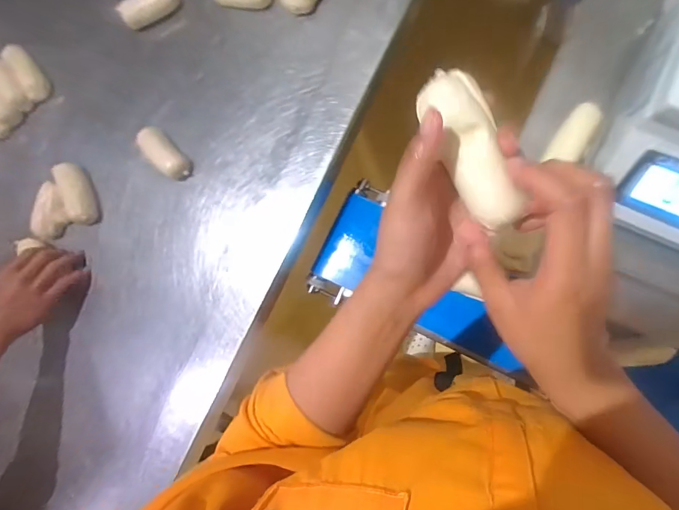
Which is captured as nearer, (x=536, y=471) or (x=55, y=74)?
(x=536, y=471)

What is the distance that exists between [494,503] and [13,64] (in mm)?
883

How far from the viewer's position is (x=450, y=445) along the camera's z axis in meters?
0.227

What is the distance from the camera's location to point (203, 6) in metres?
0.688

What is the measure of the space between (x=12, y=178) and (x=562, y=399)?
904 mm

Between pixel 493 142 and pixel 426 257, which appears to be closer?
pixel 493 142

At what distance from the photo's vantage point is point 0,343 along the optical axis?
25.52 inches

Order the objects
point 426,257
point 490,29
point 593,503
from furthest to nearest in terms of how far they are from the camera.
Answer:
1. point 490,29
2. point 426,257
3. point 593,503

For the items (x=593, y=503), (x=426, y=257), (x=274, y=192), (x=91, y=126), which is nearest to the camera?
(x=593, y=503)

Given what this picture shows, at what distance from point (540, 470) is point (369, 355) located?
135 millimetres

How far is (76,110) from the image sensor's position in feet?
2.317

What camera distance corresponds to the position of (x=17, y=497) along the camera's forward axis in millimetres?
774

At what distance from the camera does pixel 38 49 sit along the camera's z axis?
0.715m

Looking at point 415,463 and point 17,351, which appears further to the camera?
point 17,351

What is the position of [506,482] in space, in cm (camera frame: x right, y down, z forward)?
(9.3, 12.6, 19.9)

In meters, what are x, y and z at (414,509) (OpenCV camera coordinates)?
(0.040, 0.133, 0.192)

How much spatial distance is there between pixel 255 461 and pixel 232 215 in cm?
40.6

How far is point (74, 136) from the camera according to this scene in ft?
2.286

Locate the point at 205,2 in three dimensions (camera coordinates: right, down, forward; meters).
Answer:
(-0.205, -0.399, 0.686)

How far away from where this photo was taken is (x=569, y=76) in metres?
0.422

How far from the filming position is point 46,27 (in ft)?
2.351

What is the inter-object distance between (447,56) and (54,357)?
1.134 m

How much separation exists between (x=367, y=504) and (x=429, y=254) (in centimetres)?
16.3
